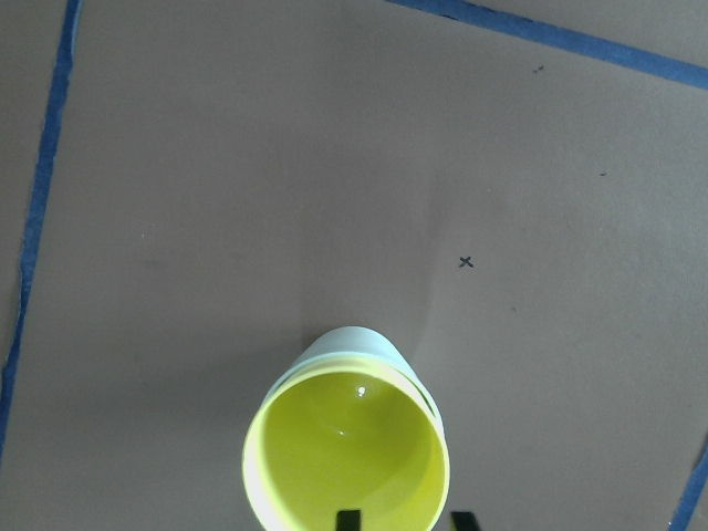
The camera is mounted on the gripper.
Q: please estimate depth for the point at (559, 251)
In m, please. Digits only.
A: 0.276
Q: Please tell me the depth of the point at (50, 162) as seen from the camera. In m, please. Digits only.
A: 0.278
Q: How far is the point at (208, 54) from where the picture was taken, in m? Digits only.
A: 0.267
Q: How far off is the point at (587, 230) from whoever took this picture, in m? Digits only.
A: 0.274
